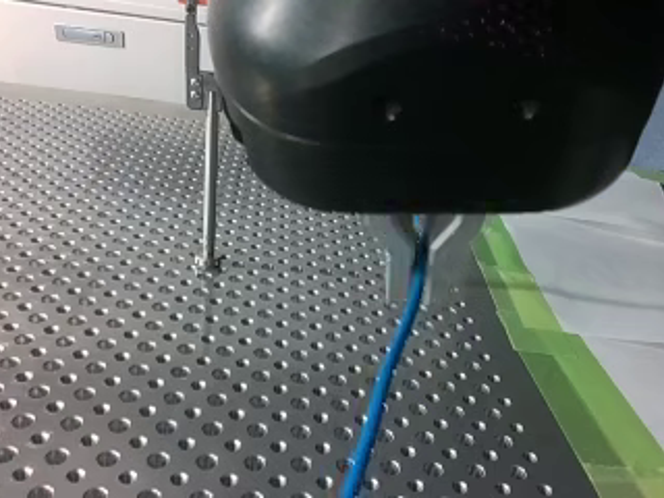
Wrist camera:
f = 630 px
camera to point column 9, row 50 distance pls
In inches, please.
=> About 46.1 in
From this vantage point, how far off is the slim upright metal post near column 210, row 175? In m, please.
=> About 0.400 m
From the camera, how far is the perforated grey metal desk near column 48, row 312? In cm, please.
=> About 35.4 cm
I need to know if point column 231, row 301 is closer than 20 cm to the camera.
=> No
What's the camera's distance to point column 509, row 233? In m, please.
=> About 0.553 m
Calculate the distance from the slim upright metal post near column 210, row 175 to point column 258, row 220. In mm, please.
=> About 104 mm
